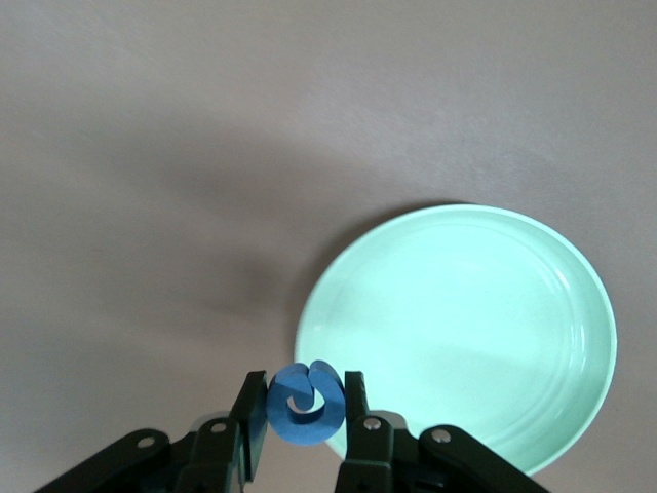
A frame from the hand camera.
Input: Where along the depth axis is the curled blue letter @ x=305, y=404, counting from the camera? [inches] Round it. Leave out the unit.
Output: 6
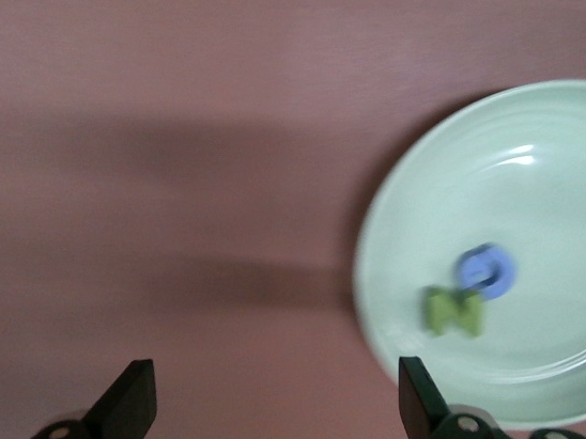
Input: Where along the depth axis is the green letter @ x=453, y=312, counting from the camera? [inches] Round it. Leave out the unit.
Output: 9
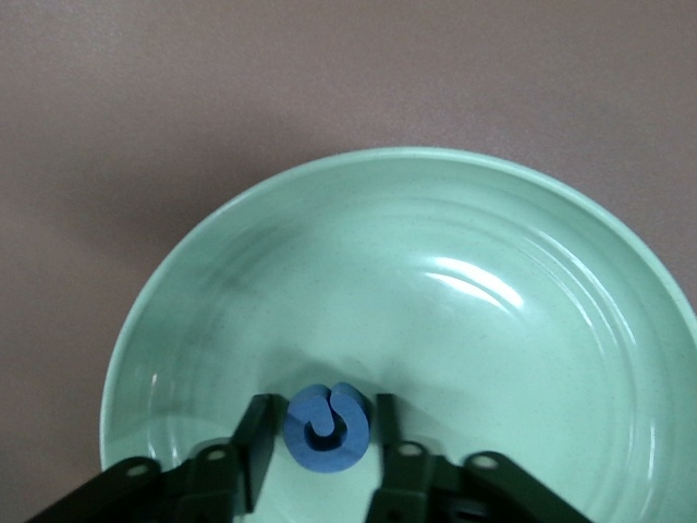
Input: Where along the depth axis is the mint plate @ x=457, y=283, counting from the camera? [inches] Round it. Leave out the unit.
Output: 6
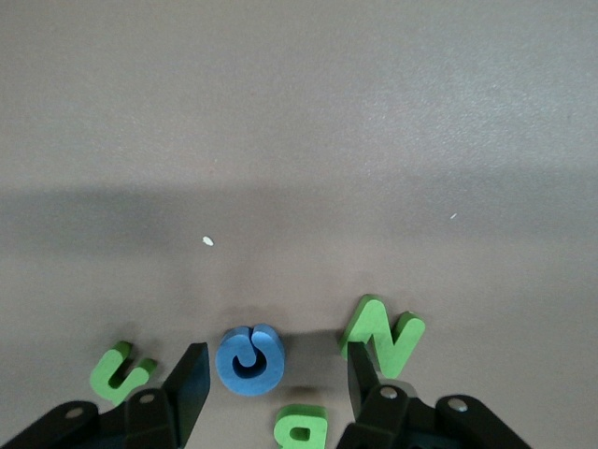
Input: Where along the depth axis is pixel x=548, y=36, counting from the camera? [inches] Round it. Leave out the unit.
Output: 6
